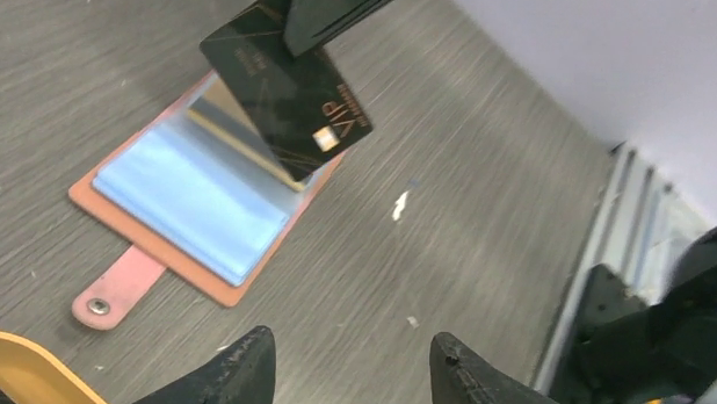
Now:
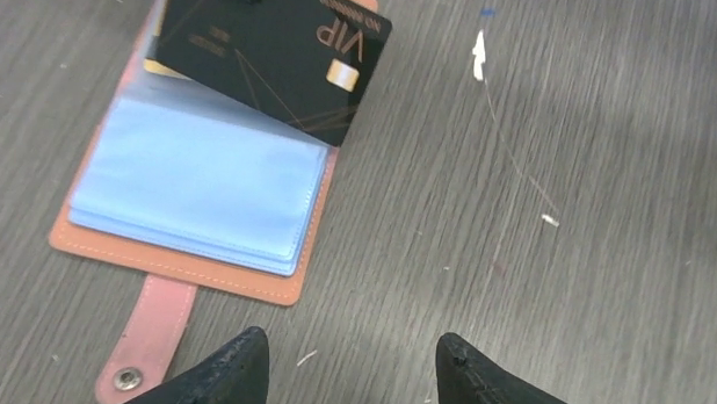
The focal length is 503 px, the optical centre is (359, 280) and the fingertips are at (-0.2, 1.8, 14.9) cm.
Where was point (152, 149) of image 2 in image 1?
[172, 165]
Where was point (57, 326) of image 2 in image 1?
[44, 252]
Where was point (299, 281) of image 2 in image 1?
[241, 293]
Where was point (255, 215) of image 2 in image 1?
[228, 238]
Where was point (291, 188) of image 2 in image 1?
[257, 232]
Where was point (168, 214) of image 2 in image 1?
[167, 211]
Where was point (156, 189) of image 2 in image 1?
[165, 191]
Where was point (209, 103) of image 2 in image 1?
[222, 155]
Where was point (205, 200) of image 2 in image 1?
[197, 213]
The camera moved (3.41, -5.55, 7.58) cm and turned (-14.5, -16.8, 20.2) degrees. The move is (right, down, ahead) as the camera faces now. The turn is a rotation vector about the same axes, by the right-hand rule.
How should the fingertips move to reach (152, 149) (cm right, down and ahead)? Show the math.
Same point in image 1: (172, 165)
Lens distortion: small
With the camera's turn undone = (172, 165) rotated by (14.5, 16.8, -20.2) degrees = (268, 85)
Shift in x = 268 - 152 = 116 px
Pixels from centre = 268 - 359 = -91 px
Depth = (focal length * move right - pixels from centre * move ahead) / shift = (503 * 3.41 - (-91) * 7.58) / 116 = (1715.23 - (-689.78)) / 116 = 2405.01 / 116 = 20.7 cm
Right of the camera = (x - centre x) * depth / focal length = (152 - 359) * 20.7 / 503 = -8.5 cm
Down from the camera = (y - centre y) * depth / focal length = (149 - 280) * 20.7 / 503 = -5.4 cm
Offset = (right, down, depth) - fingertips = (-8.5, -5.4, 20.7) - (-0.2, 1.8, 14.9) = (-8.3, -7.2, 5.8) cm
Between the fingers? no
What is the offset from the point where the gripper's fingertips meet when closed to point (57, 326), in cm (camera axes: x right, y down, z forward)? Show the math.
Same point in image 1: (44, 252)
Lens distortion: small
With the camera's turn undone = (44, 252) rotated by (14.5, 16.8, -20.2) degrees = (203, 210)
Shift in x = 203 - 57 = 146 px
Pixels from centre = 203 - 359 = -156 px
Depth = (focal length * move right - pixels from centre * move ahead) / shift = (503 * 3.41 - (-156) * 7.58) / 146 = (1715.23 - (-1182.48)) / 146 = 2897.71 / 146 = 19.8 cm
Right of the camera: about -12.0 cm
Down from the camera: about 1.8 cm
Offset = (right, down, depth) - fingertips = (-12.0, 1.8, 19.8) - (-0.2, 1.8, 14.9) = (-11.8, 0.0, 4.9) cm
Between the fingers? no
